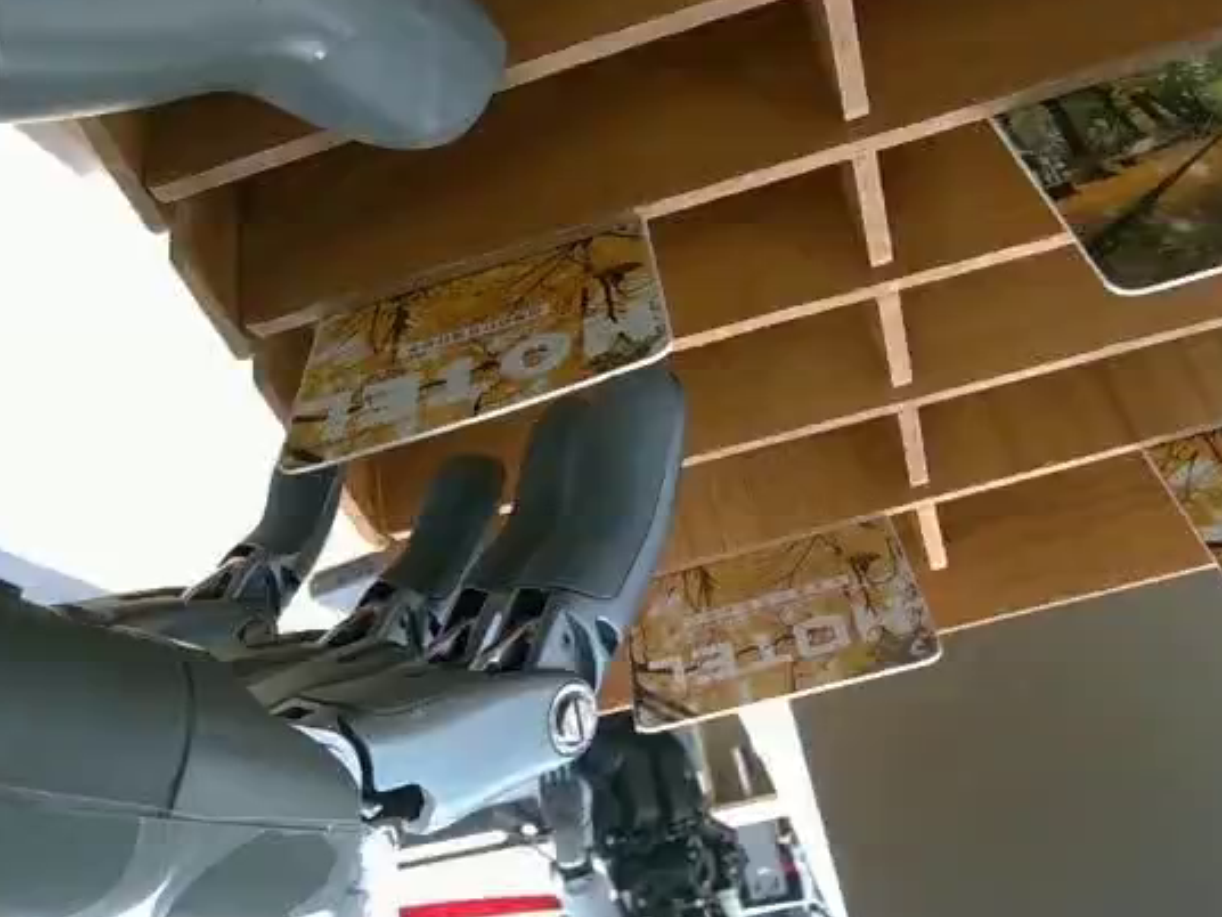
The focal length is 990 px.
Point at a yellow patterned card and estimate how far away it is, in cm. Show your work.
Pixel: (477, 345)
Opposite edges: (294, 403), (659, 285)
Span in pixels = sqrt((659 - 294)**2 + (403 - 285)**2) = 384 px
True span ~ 5.7 cm
Depth = focal length * true span / span in pixels = 990 * 5.7 / 384 = 14.7 cm
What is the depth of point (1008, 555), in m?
0.207
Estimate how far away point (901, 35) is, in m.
0.149
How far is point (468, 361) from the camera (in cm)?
14.1
